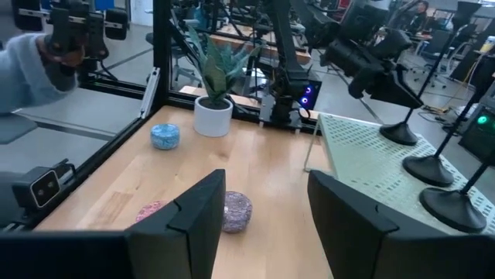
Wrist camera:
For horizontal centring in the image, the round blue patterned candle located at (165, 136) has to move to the right.
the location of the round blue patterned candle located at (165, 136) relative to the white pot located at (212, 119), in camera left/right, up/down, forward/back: 8.9 cm to the left, 4.1 cm down and 7.6 cm back
